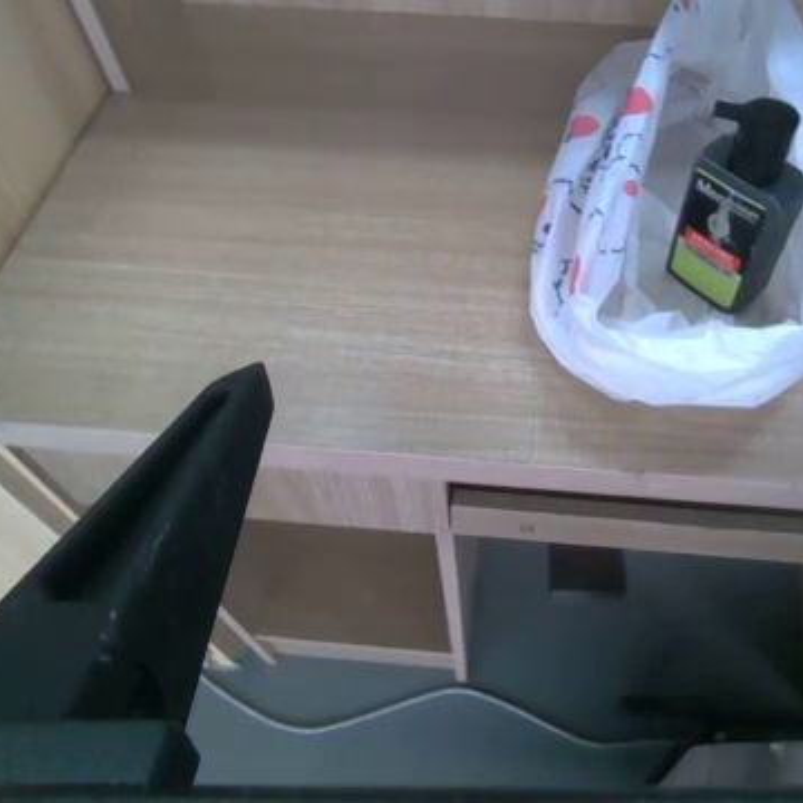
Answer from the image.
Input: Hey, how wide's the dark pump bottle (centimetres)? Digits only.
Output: 6.1
